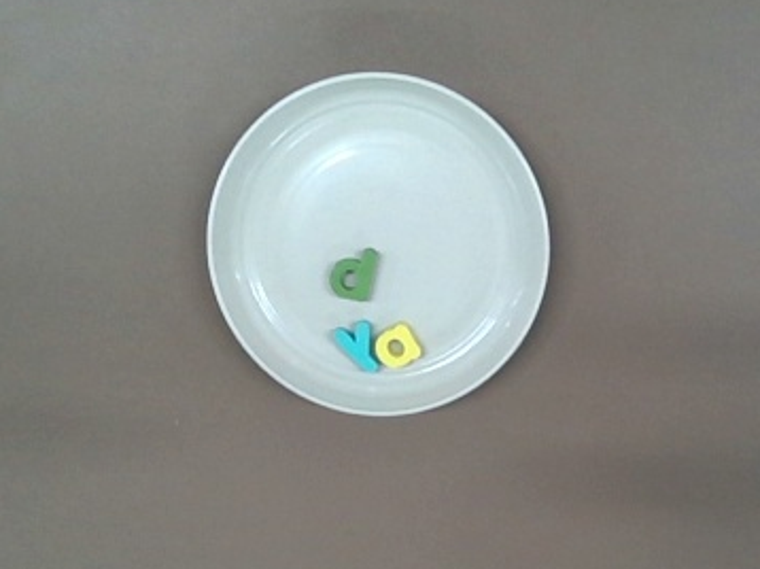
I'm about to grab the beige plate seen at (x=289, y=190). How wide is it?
I'd estimate 20 cm.
